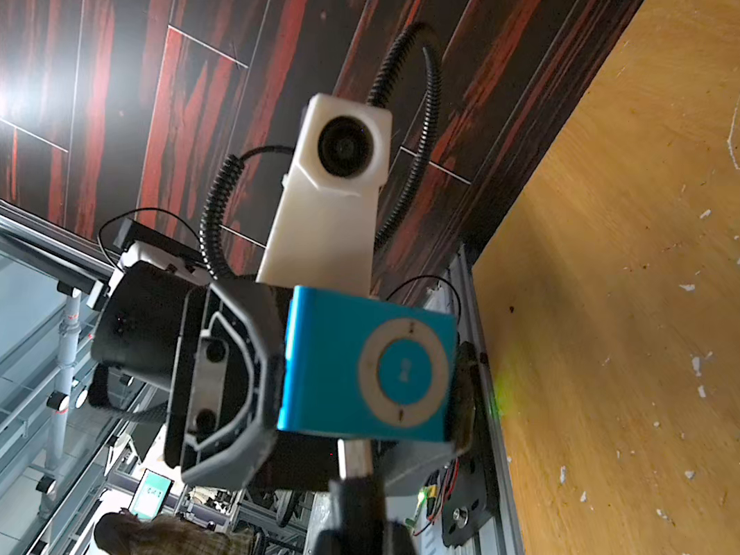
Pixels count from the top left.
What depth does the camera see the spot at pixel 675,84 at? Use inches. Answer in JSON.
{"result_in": 14.8}
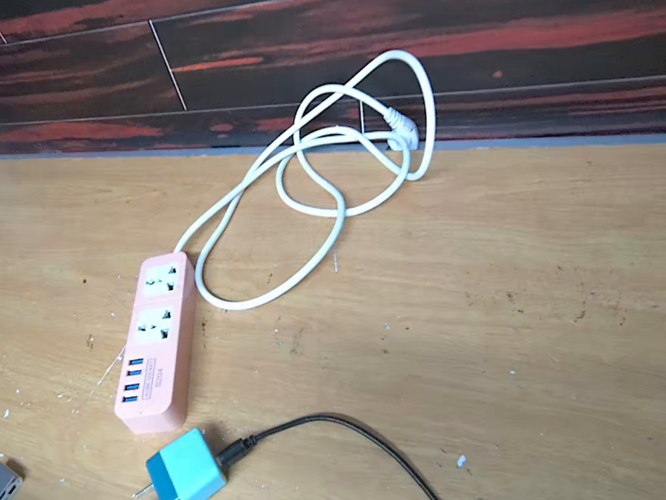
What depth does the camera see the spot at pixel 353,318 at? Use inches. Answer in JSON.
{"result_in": 15.3}
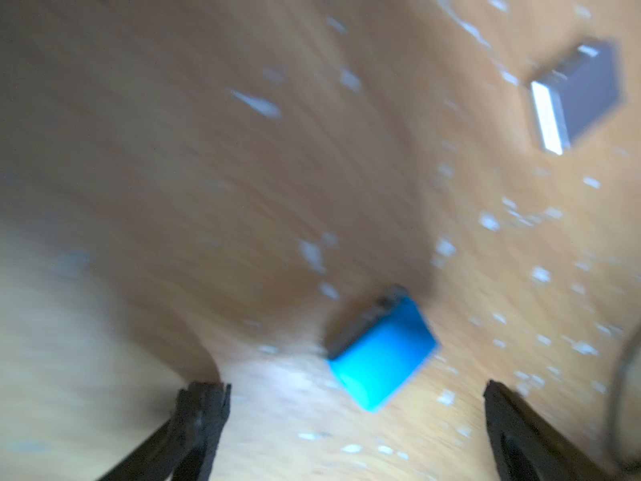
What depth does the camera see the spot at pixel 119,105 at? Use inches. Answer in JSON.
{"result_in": 3.2}
